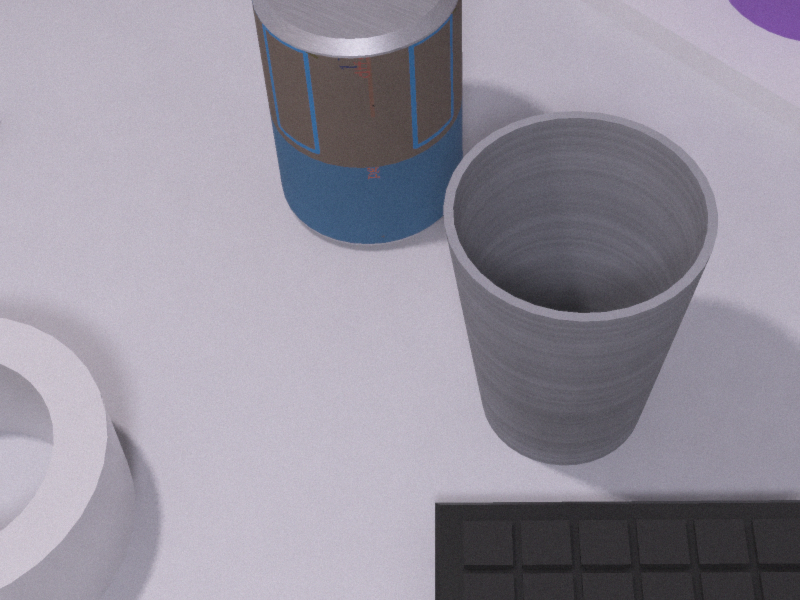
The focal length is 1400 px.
Estimate the camera's range to the cup at (577, 251). A rough figure will do.
Answer: 0.49 metres.
Camera-to-spot at pixel (511, 510) range? A rough figure will do.
Answer: 0.47 metres.
If you measured straight from the cup at (577, 251) to the spot at pixel (664, 169) with a ruler, what would you get? A rough figure will do.
Answer: 0.06 metres.
